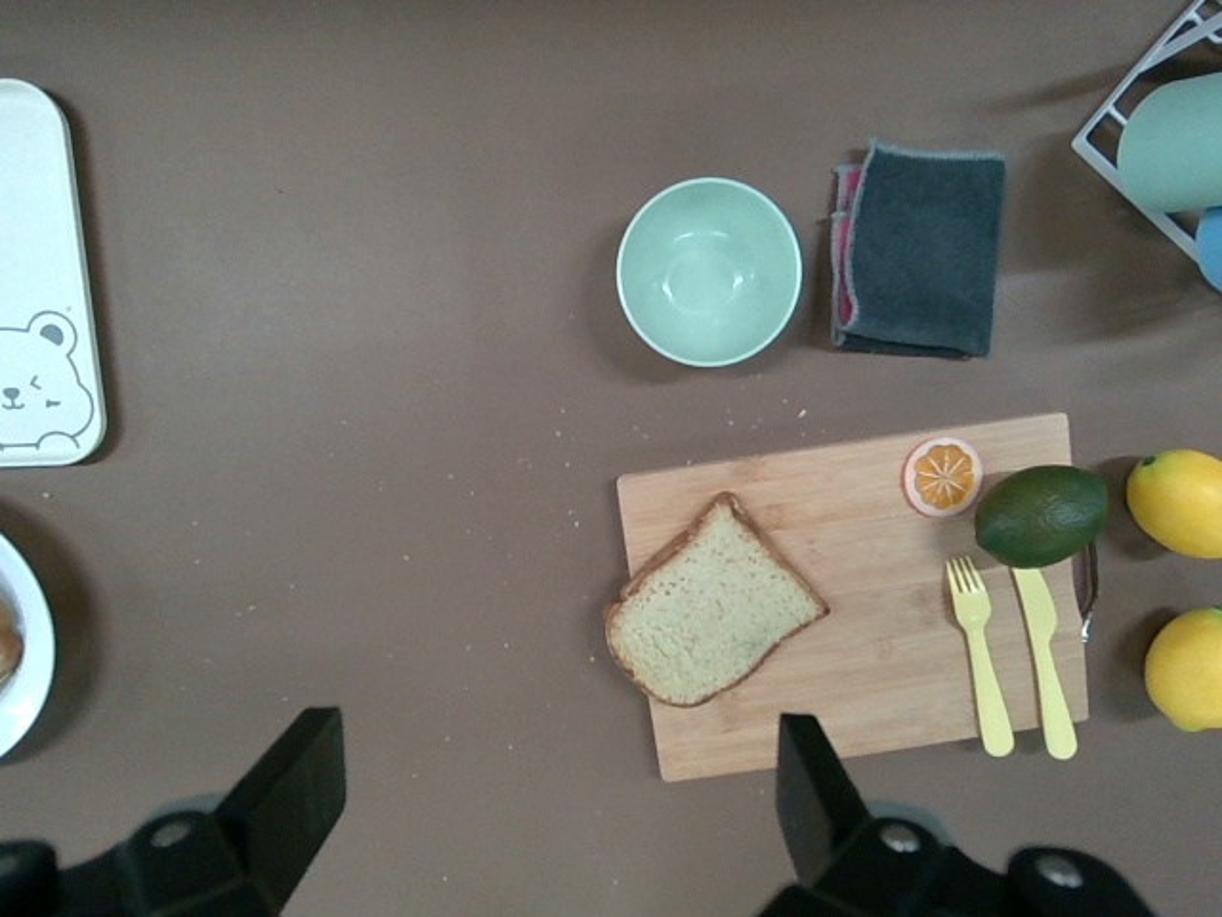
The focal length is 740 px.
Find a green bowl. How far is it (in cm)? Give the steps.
Position in the image: (711, 258)
Opposite edges: (709, 178), (709, 365)
Apparent size = 365 - 178 = 187 px
Actual size ≈ 12.0 cm
Depth = focal length · actual size / apparent size = 740 · 12.0 / 187 = 47.5 cm
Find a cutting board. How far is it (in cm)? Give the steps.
Position in the image: (875, 669)
Opposite edges: (841, 444), (882, 750)
Apparent size = √((882 - 841)² + (750 - 444)²) = 309 px
Actual size ≈ 23.8 cm
Depth = focal length · actual size / apparent size = 740 · 23.8 / 309 = 57.0 cm
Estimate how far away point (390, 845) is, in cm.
58.4
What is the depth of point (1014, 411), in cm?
54.0
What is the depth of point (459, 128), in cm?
51.7
